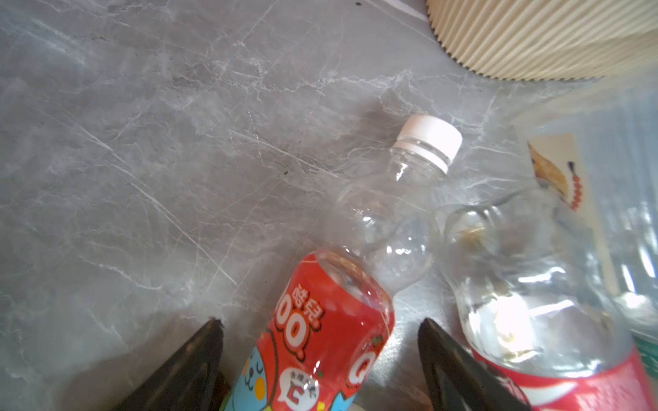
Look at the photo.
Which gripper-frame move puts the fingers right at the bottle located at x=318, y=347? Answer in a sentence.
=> Go 0 millimeters to the left, 14 millimeters down and 5 millimeters forward.
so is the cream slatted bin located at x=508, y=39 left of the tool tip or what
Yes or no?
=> no
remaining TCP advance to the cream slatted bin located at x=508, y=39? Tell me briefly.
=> Around 76 millimeters forward.
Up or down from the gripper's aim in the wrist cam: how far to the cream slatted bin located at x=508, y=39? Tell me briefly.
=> Roughly 104 millimeters up.
